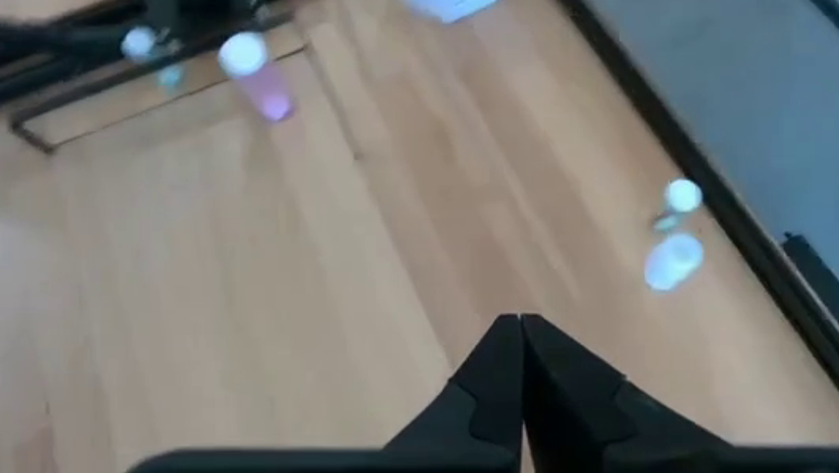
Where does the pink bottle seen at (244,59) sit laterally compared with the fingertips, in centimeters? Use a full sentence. The left-right offset of the pink bottle seen at (244,59) with respect to the end effector is 14.7 cm left.
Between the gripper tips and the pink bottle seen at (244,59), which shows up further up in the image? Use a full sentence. In the image, the pink bottle seen at (244,59) appears further up.
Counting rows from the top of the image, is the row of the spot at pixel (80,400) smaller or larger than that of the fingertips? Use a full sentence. The row number is larger for the spot at pixel (80,400).
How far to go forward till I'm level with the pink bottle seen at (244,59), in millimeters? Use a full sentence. Ignoring sideways offset, the pink bottle seen at (244,59) is ahead of the fingertips along the gripper's axis by 237 mm.
